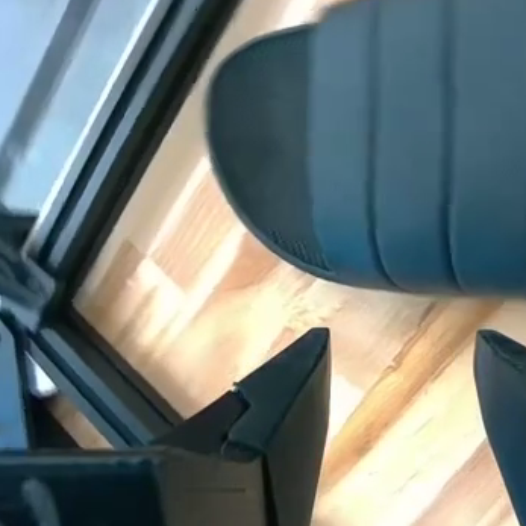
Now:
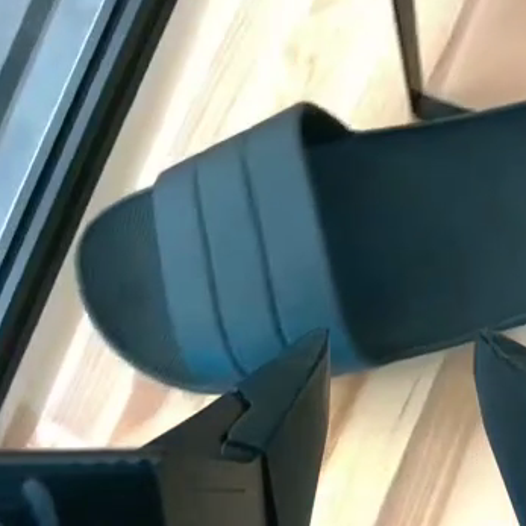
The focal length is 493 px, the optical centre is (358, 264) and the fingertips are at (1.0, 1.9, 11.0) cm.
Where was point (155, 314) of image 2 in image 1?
[290, 178]
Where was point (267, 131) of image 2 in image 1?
out of view
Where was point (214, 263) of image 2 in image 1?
[380, 134]
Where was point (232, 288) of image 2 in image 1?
[395, 169]
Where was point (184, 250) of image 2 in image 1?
[342, 112]
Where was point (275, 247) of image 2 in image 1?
[466, 129]
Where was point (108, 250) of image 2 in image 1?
[246, 94]
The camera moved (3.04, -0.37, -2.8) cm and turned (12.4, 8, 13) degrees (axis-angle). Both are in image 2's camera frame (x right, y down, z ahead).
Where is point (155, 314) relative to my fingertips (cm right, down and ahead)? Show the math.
Same point in image 1: (290, 178)
Lens distortion: small
Corrected for the turn = (290, 178) rotated by (-12.4, -8, -13) degrees = (213, 310)
Parallax in x = 213 - 155 = 58 px
Pixels from centre = 213 - 358 = -145 px
Depth = (focal length * move right - pixels from centre * move ahead) / parallax = (493 * 3.04 - (-145) * (-2.8)) / 58 = (1498.72 - 406) / 58 = 1092.72 / 58 = 18.8 cm
Right of the camera = (x - centre x) * depth / focal length = (155 - 358) * 18.8 / 493 = -7.7 cm
Down from the camera = (y - centre y) * depth / focal length = (314 - 264) * 18.8 / 493 = 1.9 cm
Offset = (right, down, depth) - fingertips = (-7.7, 1.9, 18.8) - (1.0, 1.9, 11.0) = (-8.7, 0.0, 7.8) cm
Between the fingers? no
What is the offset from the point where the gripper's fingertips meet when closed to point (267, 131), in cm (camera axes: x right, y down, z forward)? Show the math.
Same point in image 1: out of view, so can't triangulate
Estimated depth ≈ 15.9 cm
Right of the camera = (x - centre x) * depth / focal length = (267 - 358) * 15.9 / 493 = -2.9 cm
Down from the camera = (y - centre y) * depth / focal length = (131 - 264) * 15.9 / 493 = -4.3 cm
Offset = (right, down, depth) - fingertips = (-2.9, -4.3, 15.9) - (1.0, 1.9, 11.0) = (-3.9, -6.2, 4.9) cm
Between the fingers? no
